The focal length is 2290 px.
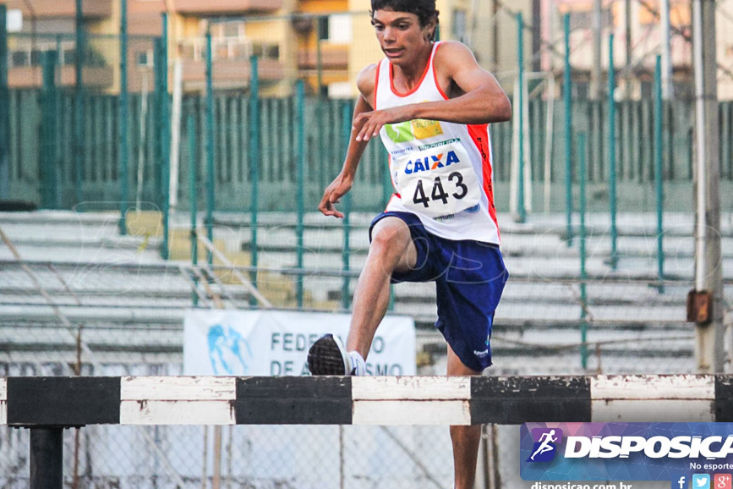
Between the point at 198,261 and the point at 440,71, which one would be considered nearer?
the point at 440,71

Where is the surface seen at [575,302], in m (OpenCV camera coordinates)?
(2.18, 0.60, 23.89)

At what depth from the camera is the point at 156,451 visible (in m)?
19.6

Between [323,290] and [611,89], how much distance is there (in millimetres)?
4251

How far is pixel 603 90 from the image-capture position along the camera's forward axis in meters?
38.5

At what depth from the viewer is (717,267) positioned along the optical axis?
1638cm

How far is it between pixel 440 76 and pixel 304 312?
12.9 metres

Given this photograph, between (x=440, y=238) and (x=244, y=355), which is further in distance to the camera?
(x=244, y=355)

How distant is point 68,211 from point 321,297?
12.6 ft

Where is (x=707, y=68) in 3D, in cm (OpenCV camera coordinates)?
(244, -125, 1637)

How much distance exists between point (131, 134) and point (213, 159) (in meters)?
1.59

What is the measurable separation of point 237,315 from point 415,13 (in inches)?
480

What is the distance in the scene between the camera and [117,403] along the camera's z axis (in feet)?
21.2

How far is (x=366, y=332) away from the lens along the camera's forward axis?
759 centimetres

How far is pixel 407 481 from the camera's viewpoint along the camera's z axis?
19698 mm

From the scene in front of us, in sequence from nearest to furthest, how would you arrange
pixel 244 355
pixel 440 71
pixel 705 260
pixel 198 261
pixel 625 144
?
pixel 440 71
pixel 705 260
pixel 244 355
pixel 198 261
pixel 625 144

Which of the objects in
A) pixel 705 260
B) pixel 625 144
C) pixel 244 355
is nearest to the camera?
pixel 705 260

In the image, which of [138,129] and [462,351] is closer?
[462,351]

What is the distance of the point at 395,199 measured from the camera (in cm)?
840

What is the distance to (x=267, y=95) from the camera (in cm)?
2938

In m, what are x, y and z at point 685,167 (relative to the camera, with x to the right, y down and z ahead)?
(4.19, -1.01, 30.12)

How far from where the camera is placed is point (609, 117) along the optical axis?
26054 mm

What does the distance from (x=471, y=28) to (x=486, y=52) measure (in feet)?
2.86
